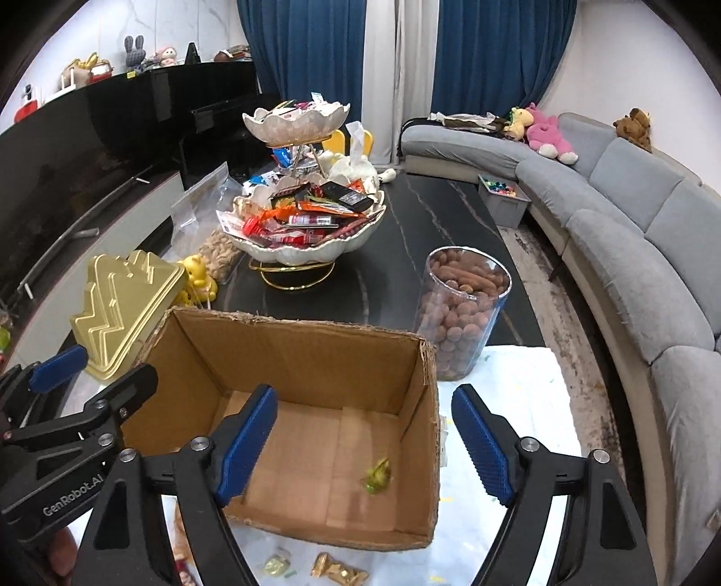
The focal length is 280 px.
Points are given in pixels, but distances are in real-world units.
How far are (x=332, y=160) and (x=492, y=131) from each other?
5.079ft

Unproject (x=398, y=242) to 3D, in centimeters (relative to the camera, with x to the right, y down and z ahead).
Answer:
(6.9, -14.1, 56.4)

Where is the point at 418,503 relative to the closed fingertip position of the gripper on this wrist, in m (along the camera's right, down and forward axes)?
(0.034, 0.088, 0.016)

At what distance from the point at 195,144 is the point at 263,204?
1.384m

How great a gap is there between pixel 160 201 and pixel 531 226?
2.189 meters

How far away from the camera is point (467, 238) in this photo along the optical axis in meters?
0.591

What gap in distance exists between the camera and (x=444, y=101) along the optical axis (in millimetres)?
1811

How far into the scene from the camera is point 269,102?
1755mm

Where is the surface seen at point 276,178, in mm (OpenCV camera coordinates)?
(-228, -341, 636)

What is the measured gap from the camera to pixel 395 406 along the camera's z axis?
0.929ft

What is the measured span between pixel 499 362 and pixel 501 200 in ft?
4.366

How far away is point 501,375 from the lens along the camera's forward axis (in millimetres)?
339

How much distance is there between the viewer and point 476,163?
1.454 m

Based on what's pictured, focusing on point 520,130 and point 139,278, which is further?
point 520,130

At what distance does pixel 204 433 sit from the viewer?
0.262 metres

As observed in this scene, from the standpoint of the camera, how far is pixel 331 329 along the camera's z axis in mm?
208

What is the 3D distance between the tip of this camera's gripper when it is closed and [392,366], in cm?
10.3

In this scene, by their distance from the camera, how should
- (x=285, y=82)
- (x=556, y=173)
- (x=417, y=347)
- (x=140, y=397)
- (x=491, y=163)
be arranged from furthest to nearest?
(x=285, y=82)
(x=491, y=163)
(x=556, y=173)
(x=417, y=347)
(x=140, y=397)

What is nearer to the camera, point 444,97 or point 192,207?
point 192,207

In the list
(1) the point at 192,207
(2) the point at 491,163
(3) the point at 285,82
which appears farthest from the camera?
(3) the point at 285,82

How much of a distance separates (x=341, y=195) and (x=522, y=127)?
7.167 ft

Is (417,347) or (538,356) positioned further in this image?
(538,356)

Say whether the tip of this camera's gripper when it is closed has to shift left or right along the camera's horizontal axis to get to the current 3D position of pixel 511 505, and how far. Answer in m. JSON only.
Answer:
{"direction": "right", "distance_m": 0.042}

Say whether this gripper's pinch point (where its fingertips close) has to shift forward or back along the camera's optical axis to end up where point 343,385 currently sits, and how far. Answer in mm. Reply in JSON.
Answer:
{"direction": "forward", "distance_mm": 131}

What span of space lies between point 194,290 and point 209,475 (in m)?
0.390

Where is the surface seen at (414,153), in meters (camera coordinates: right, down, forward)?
(0.313, -0.987, 1.540)

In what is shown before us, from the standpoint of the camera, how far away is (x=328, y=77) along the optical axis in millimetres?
1695
